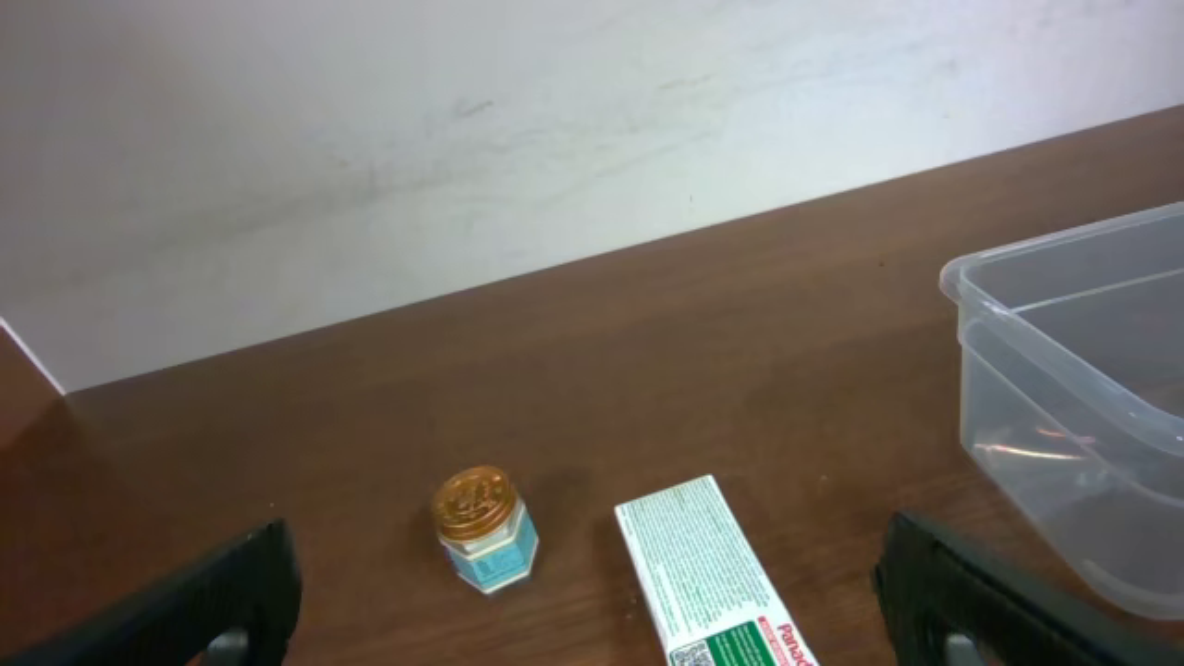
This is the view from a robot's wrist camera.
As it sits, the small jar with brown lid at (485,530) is 5.3 centimeters tall.
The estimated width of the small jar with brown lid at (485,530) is 4.1 centimeters.
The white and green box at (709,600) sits 23.3 centimeters from the camera.
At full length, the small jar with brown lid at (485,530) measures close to 5.9 centimeters.
